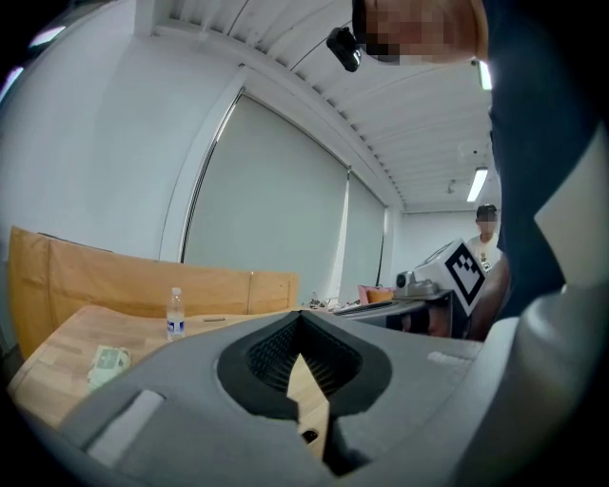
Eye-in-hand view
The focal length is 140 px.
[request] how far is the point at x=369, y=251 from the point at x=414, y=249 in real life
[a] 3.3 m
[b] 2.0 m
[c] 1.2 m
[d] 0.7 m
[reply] [b]
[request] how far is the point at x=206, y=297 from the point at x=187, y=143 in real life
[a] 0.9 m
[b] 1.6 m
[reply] [a]
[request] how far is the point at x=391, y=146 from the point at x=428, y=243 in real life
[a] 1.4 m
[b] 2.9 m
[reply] [b]
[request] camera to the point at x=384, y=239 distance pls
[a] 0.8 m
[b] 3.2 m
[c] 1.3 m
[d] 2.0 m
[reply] [b]
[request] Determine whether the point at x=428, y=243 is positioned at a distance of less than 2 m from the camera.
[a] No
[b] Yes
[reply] [a]
